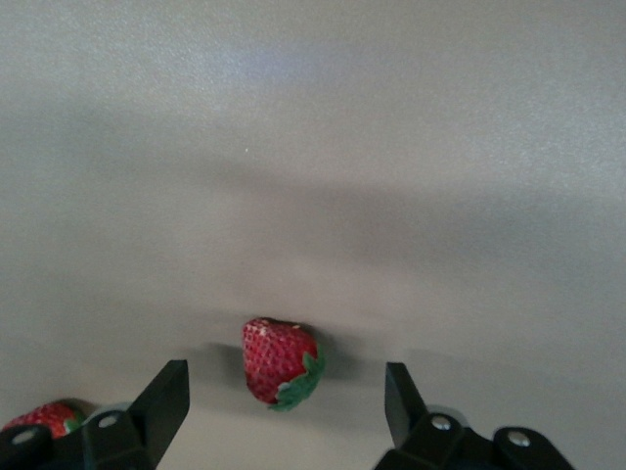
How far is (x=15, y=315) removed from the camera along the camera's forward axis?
0.536ft

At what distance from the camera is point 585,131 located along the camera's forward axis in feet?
0.456

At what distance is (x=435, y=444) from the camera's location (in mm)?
99

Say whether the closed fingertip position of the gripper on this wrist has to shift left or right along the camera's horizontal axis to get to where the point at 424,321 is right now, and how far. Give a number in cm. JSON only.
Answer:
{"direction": "right", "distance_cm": 5.7}

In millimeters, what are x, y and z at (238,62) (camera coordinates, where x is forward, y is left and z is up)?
(136, 28, 63)

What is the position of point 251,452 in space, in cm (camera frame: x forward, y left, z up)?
(17.9, 3.0, -10.3)

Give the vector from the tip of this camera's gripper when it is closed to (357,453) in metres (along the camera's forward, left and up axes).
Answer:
(0.014, -0.031, -0.043)

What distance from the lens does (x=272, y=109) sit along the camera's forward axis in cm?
14.0

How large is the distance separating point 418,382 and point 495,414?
0.130 ft

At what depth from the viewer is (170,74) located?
138 mm

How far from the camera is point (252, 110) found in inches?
5.52

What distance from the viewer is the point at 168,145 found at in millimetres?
144

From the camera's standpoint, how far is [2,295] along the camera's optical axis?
6.34 inches

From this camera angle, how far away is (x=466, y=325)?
160 millimetres

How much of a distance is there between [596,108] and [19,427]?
216mm

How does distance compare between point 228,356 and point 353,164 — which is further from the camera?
point 228,356

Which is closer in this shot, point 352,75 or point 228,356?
point 352,75

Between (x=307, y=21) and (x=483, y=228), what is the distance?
0.102m

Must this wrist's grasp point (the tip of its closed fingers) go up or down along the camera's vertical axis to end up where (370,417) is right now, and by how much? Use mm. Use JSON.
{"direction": "down", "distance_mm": 23}

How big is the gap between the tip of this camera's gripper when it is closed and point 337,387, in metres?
0.023

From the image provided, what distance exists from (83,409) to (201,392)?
0.057 meters

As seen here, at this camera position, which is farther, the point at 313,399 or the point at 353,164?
the point at 313,399

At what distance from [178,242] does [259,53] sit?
0.079 m

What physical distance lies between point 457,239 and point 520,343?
0.183 ft

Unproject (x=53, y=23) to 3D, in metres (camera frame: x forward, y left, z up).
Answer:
(0.134, 0.094, 0.076)
